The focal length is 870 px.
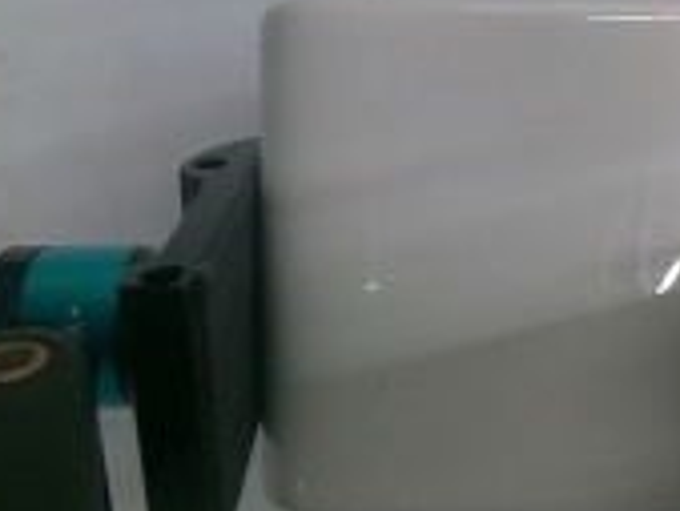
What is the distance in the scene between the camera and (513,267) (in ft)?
0.28

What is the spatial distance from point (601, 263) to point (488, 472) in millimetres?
24

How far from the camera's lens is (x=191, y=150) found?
0.433 feet

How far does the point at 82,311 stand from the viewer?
3.38 inches

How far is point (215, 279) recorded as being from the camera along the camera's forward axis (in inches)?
3.04

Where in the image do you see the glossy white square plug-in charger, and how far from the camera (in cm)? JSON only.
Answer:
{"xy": [492, 259], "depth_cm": 8.5}

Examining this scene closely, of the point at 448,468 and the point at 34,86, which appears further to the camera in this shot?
the point at 34,86

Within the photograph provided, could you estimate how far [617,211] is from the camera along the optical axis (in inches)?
3.28

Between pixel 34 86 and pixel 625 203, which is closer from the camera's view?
pixel 625 203

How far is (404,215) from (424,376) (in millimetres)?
16

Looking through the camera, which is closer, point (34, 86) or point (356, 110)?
point (356, 110)

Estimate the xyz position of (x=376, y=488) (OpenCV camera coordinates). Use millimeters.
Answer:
(4, 23, 89)

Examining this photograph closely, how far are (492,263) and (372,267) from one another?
12 mm

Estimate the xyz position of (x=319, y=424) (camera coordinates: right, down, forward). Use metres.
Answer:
(-0.002, 0.017, 0.089)

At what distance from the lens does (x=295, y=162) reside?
87 millimetres

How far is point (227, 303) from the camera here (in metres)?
0.08

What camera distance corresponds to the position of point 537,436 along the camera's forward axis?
0.283 feet

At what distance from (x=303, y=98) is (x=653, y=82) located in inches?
1.35
